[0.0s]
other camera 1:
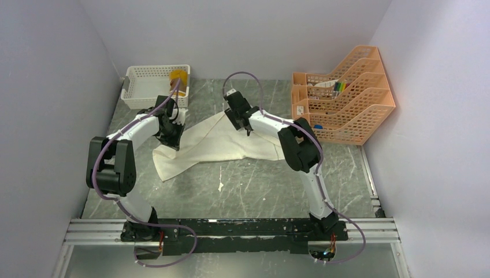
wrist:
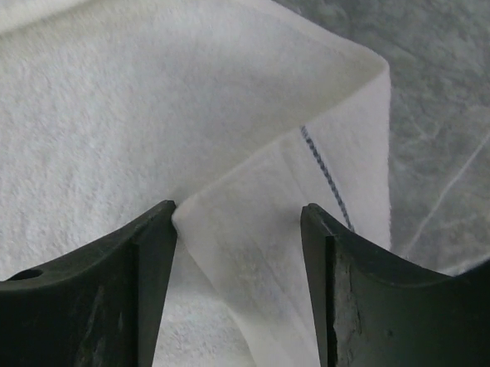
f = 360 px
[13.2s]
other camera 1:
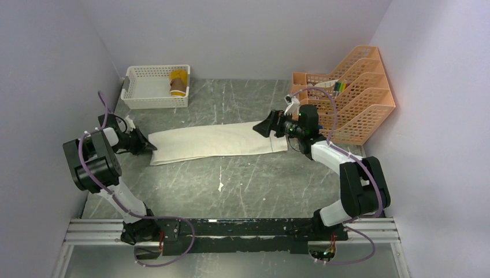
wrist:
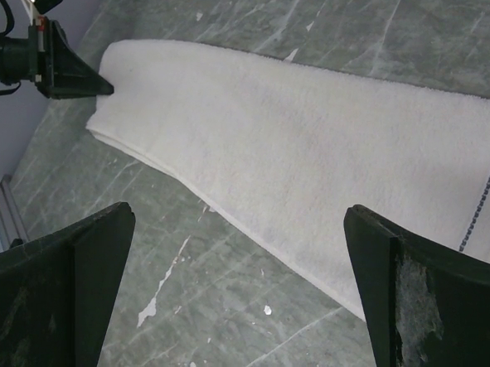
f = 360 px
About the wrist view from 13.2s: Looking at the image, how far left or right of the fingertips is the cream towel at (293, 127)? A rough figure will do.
4 cm to the right

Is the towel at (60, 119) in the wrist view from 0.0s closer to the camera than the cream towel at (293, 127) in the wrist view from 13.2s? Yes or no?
Yes

